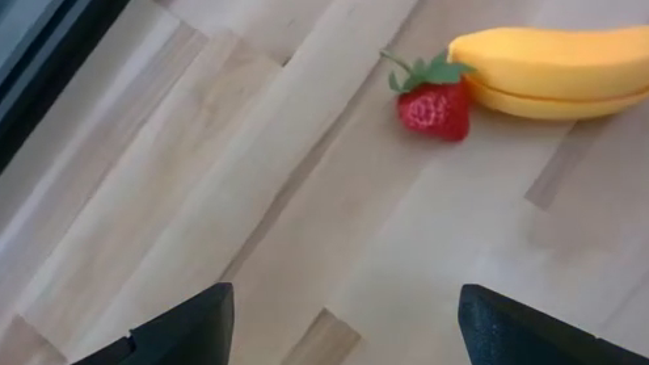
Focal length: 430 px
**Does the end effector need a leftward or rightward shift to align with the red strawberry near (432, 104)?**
From what I can see, right.

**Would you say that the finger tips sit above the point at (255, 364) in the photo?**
Yes.

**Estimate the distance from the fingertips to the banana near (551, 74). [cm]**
About 13.5 cm straight-line.

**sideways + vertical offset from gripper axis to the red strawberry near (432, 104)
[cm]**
Move the gripper 4.1 cm right and 4.3 cm up.

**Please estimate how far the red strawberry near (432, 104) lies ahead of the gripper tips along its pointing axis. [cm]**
Something like 8.9 cm.

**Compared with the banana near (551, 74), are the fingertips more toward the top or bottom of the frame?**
The fingertips are closer to the bottom edge than the banana near (551, 74).

